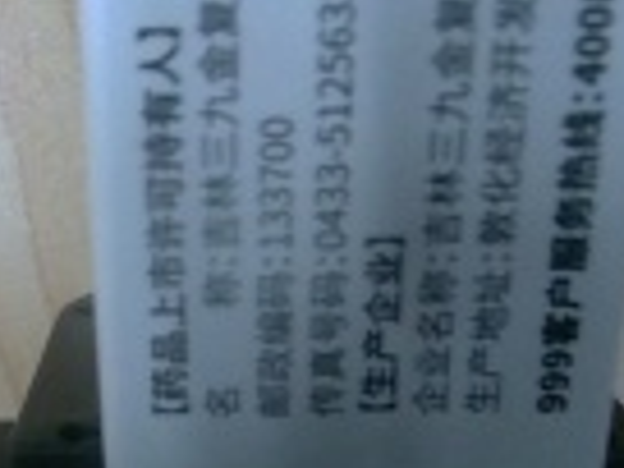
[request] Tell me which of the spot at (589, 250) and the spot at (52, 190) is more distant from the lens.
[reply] The spot at (52, 190).
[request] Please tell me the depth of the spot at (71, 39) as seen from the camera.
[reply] 13.5 centimeters.
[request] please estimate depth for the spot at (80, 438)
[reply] 8.2 centimeters.
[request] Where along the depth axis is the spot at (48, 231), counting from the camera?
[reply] 14.2 centimeters.
